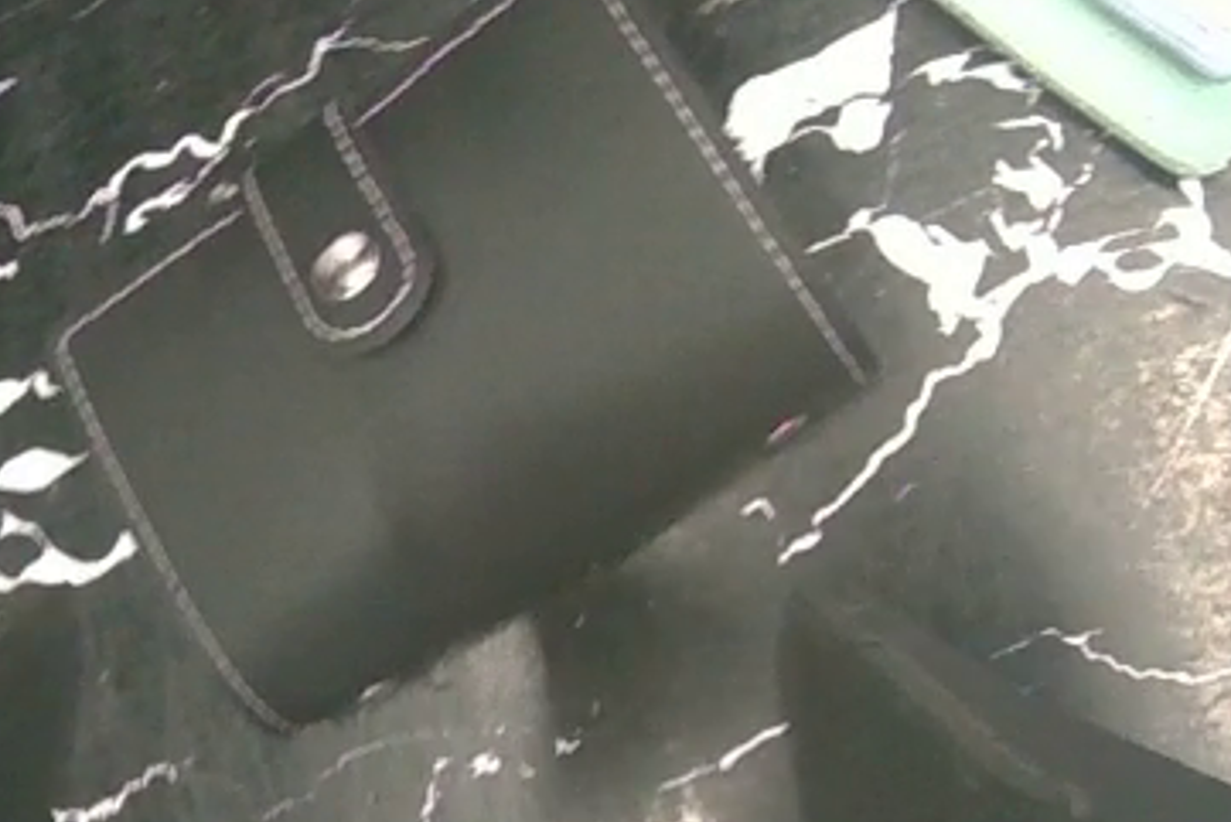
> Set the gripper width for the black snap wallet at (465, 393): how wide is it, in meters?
Approximately 0.101 meters.
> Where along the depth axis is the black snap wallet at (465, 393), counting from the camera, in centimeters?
Maybe 20.4 centimeters.
